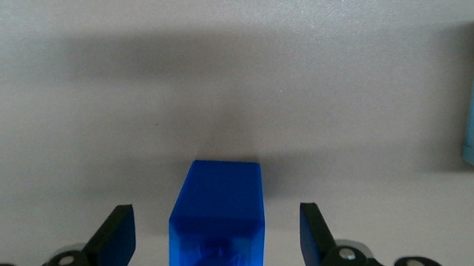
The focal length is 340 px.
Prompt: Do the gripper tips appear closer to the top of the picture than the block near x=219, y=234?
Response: Yes

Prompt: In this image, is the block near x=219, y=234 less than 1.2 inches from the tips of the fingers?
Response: Yes

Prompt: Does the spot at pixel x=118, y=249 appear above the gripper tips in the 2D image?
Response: No

